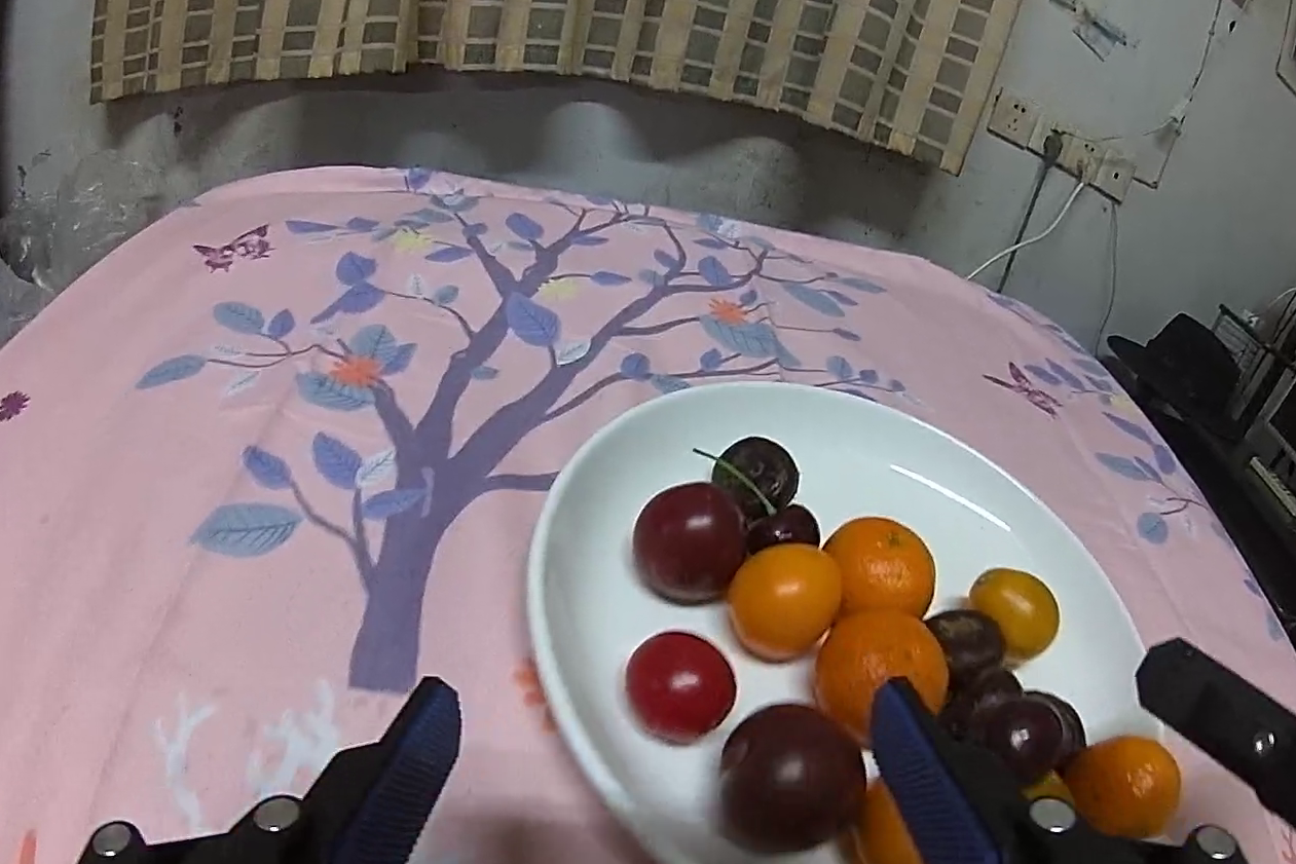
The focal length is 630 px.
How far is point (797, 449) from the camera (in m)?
0.288
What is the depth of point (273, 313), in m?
0.300
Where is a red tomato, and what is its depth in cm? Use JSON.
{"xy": [680, 680], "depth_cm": 17.1}
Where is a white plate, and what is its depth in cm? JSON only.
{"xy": [863, 457], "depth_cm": 29.5}
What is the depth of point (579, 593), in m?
0.199
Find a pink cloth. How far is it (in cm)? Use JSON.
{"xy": [247, 485], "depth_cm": 21.8}
